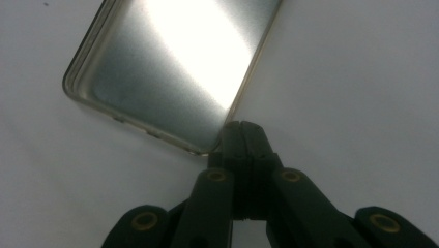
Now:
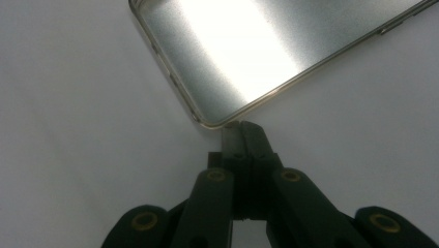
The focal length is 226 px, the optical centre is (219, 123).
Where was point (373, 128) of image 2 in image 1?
[266, 107]
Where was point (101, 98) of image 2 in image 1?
out of view
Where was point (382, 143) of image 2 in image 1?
[277, 120]
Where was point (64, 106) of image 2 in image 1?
out of view
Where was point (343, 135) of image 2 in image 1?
[238, 118]
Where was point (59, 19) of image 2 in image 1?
out of view
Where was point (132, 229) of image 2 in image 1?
on the gripper
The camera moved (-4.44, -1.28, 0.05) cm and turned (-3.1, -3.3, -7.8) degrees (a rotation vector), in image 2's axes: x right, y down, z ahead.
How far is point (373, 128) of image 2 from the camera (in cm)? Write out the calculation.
In image 1: (266, 107)
Lens distortion: small
With the camera's turn undone = (266, 107) rotated by (3.1, 3.3, 7.8) degrees = (283, 102)
Parallax in x = 283 - 373 = -90 px
Pixels from centre = 283 - 219 = 64 px
Depth = (focal length * move right - pixels from centre * move ahead) / parallax = (226 * (-4.44) - 64 * 0.05) / (-90) = (-1003.44 - 3.2) / (-90) = -1006.64 / (-90) = 11.2 cm
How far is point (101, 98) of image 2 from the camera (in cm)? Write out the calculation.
In image 1: out of view, so can't triangulate
Depth by eye ≈ 11.5 cm
